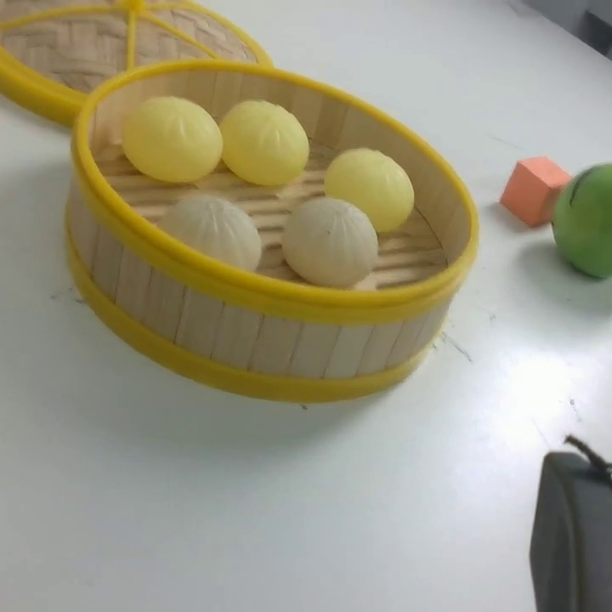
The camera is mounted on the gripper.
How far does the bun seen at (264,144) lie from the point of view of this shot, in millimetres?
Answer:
446 millimetres
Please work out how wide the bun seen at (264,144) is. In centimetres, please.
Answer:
5.1 centimetres
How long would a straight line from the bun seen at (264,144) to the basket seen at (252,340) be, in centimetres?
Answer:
14.5 centimetres
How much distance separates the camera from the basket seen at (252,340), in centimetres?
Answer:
35.4 centimetres
